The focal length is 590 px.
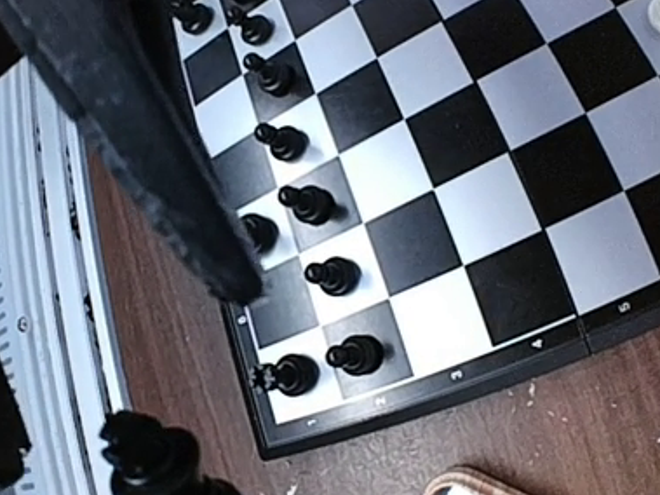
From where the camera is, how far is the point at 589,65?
19.9 cm

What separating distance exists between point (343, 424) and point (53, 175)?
0.262 meters

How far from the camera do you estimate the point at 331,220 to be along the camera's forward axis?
0.241 metres

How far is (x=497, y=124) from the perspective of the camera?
0.213 m

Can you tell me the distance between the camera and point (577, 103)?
19.9cm

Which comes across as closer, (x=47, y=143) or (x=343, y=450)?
(x=343, y=450)

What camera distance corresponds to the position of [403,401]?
217mm

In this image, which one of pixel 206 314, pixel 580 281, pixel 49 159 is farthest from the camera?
pixel 49 159

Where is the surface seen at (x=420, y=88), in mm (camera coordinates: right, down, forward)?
(37, -63, 230)

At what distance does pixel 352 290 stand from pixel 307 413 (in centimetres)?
5.4

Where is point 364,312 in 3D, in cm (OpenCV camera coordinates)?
(1.4, 2.5, 22.9)

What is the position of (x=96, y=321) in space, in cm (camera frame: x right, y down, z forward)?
(-13.4, 4.4, 32.3)

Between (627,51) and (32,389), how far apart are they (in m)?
0.372

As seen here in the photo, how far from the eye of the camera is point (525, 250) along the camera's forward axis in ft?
0.668

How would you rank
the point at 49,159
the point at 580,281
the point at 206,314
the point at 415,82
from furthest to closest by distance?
the point at 49,159 → the point at 206,314 → the point at 415,82 → the point at 580,281

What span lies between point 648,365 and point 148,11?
19.5cm

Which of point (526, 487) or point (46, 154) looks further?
point (46, 154)

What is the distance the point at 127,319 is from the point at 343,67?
17.9cm

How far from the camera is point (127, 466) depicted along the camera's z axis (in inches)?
2.56

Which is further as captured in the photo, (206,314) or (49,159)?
(49,159)

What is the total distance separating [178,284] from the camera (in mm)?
297

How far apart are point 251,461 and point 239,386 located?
0.040 meters

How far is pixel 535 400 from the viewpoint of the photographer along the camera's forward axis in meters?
0.209
